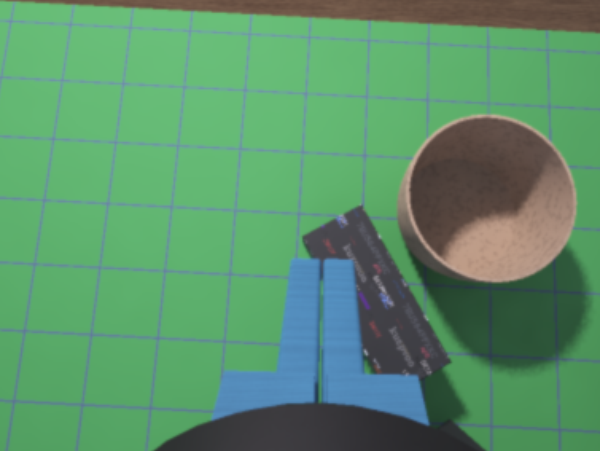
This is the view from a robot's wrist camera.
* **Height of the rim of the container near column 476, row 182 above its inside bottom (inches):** 2.4 inches
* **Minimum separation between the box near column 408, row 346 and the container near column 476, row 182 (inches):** 0.6 inches
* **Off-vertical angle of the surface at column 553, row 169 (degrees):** 1°
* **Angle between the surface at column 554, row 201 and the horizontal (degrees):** 87°
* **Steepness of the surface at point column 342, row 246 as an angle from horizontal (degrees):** 0°
